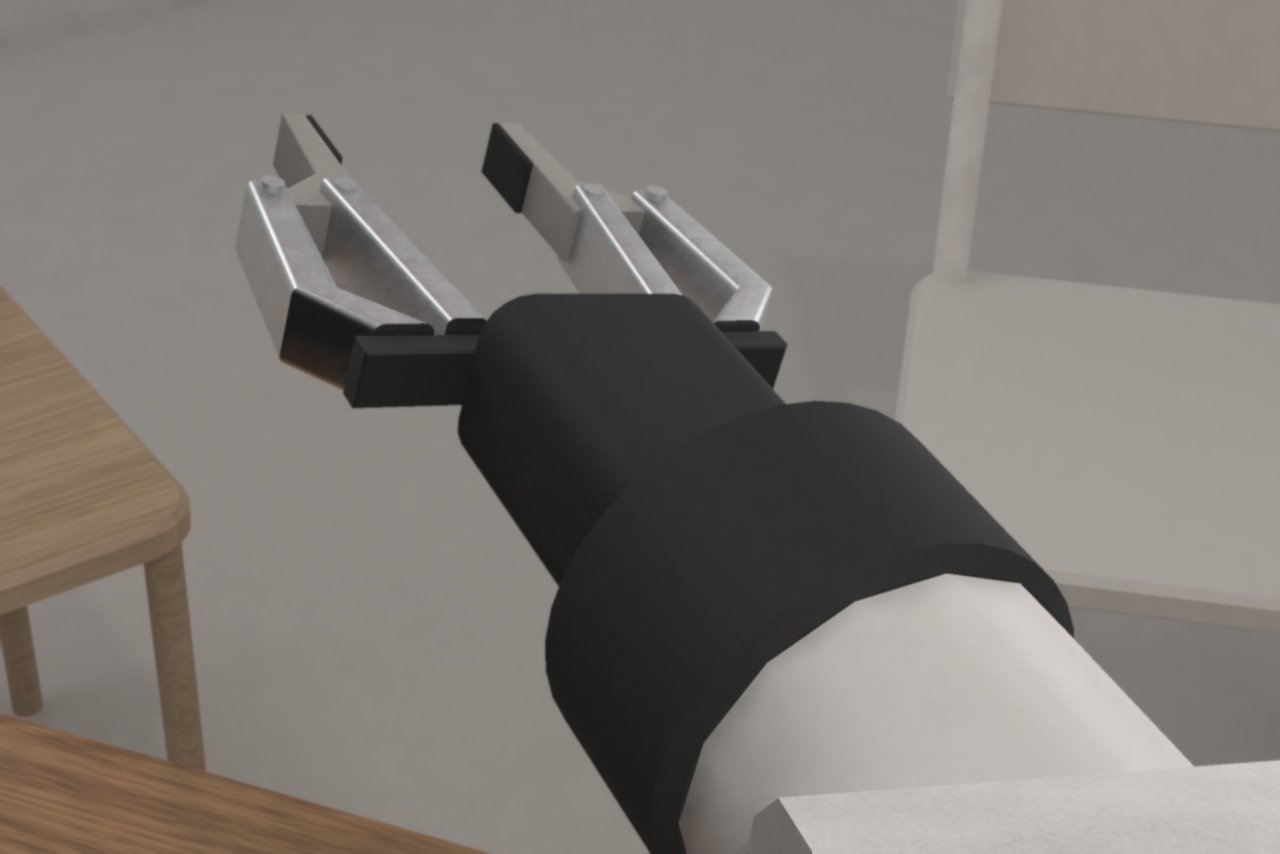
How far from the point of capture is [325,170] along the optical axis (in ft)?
1.418

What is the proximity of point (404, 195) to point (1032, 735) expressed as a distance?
2665 mm

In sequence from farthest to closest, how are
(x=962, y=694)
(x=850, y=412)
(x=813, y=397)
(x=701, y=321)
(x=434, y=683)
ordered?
(x=813, y=397), (x=434, y=683), (x=701, y=321), (x=850, y=412), (x=962, y=694)

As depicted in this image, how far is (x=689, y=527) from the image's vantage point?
0.315m

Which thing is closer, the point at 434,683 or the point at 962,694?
the point at 962,694

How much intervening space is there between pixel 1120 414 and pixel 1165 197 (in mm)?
1377

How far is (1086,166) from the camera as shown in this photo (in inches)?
119.26

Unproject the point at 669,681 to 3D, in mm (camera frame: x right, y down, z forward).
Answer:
(4, 36, 306)

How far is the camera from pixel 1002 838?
252 millimetres

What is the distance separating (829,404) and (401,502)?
200.8cm

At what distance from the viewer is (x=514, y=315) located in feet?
1.241

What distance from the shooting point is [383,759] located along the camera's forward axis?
6.520ft

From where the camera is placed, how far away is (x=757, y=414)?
328mm

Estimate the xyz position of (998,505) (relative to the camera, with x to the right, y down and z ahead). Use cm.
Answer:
(25.7, 5.6, 155.8)

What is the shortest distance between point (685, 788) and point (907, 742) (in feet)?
0.126

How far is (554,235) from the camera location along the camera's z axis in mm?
454

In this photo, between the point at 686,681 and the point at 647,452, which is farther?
the point at 647,452

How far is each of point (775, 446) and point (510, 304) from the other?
0.077 meters

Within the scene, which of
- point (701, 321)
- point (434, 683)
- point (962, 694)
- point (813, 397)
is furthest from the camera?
point (813, 397)

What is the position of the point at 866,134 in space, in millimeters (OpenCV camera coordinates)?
(322, -416, 3092)

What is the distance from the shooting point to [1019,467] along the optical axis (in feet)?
5.244

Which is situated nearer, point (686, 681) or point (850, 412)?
point (686, 681)

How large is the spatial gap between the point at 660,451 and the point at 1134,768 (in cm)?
10.0
